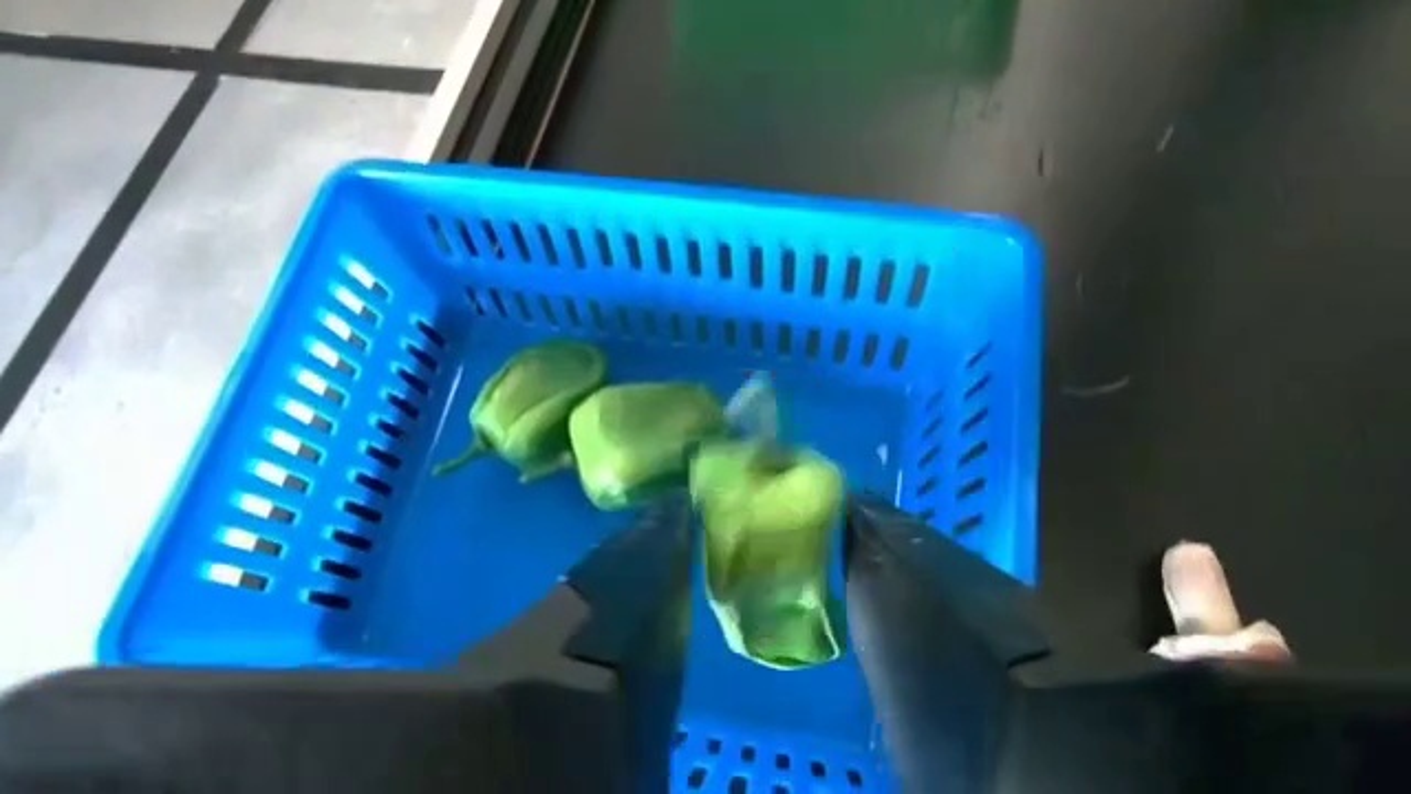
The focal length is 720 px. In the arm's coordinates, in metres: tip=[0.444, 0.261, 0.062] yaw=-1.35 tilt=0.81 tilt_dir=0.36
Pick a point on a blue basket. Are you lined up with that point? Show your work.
Blue basket: at (320, 561)
Where the gripper would land if it went straight down: (776, 527)
Error right in the picture ≈ -0.106 m
Error up in the picture ≈ 0.007 m (measured parallel to the ground, though from here the point appears below the landing spot)
Picture right, in the arm's axes = (cos(yaw), sin(yaw)) = (cos(-1.35), sin(-1.35)) = (0.219, -0.976)
Picture up, in the arm's axes = (-sin(yaw), cos(yaw)) = (0.976, 0.219)
Move = error right × picture right + error up × picture up = -0.106 × (0.219, -0.976) + 0.007 × (0.976, 0.219) = (-0.016, 0.105) m
Goal = tip + move = (0.444, 0.261) + (-0.016, 0.105) = (0.428, 0.366) m
Distance to move = √((-0.016)² + 0.105²) = 0.106 m
Lined up (within 0.02 m)? 0.106 ≥ 0.02, so no
